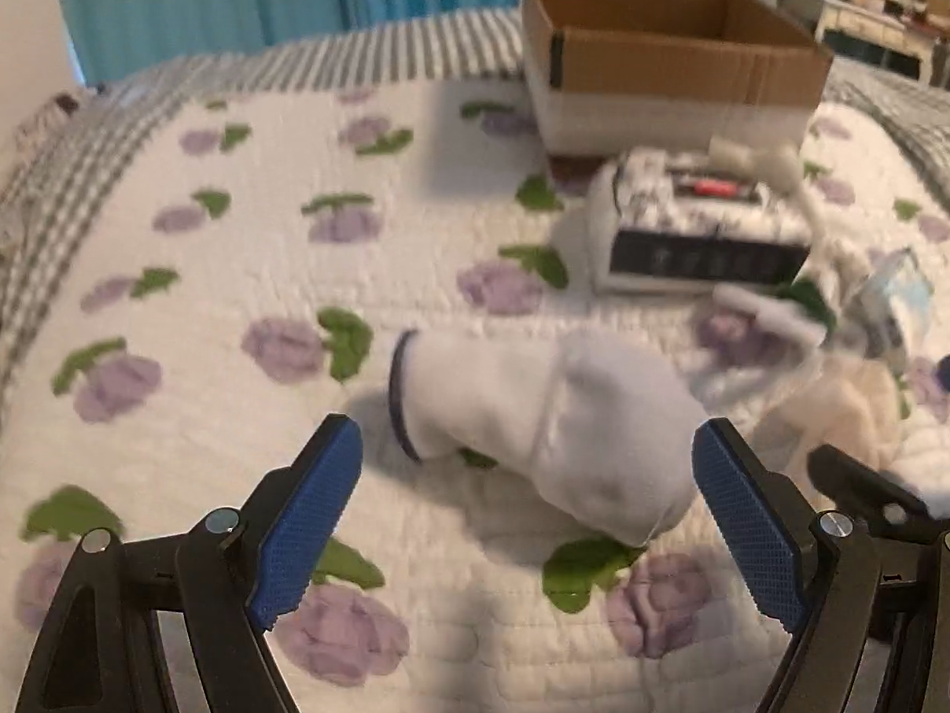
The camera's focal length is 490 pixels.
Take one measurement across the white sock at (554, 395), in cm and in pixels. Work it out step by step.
True size ≈ 6.1 cm
Opposite edges: (522, 478), (581, 329)
Size in pixels = √((581 − 522)² + (478 − 329)²) = 160 px
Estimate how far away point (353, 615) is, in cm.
13.9
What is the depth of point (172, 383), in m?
0.176
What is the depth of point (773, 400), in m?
0.213
